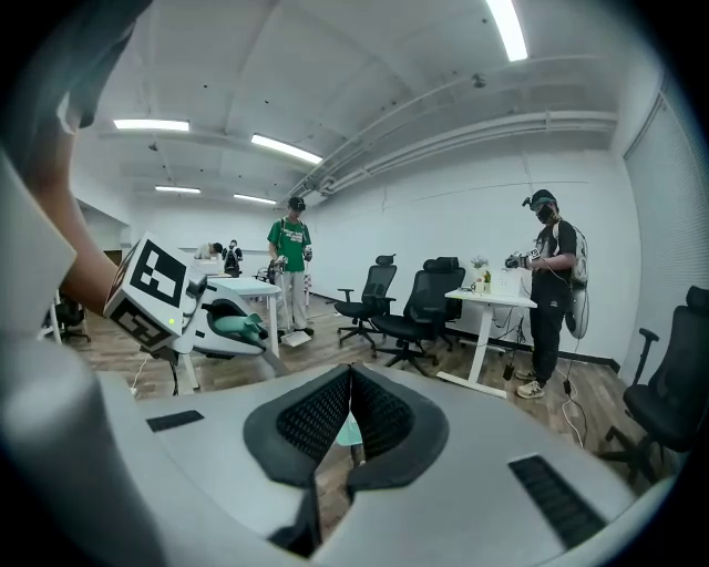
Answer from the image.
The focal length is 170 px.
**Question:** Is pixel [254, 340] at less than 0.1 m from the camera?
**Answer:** no

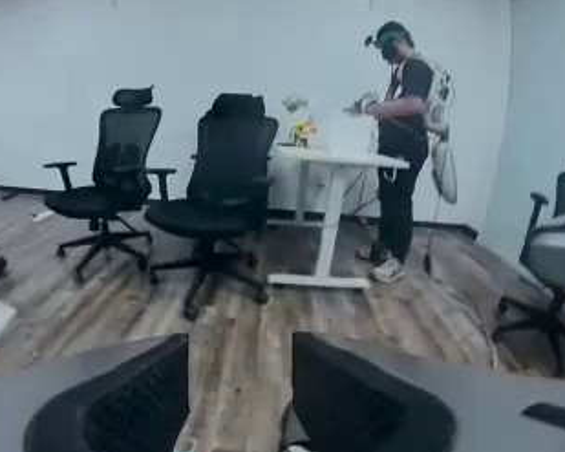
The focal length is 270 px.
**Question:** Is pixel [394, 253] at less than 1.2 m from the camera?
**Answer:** no

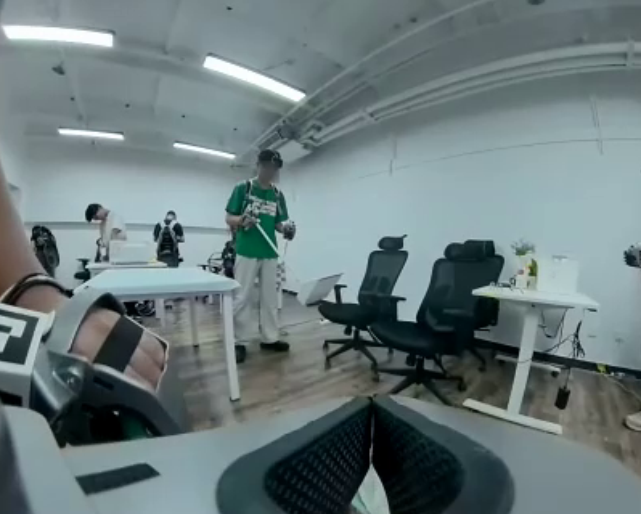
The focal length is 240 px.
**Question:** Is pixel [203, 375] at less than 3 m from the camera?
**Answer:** yes

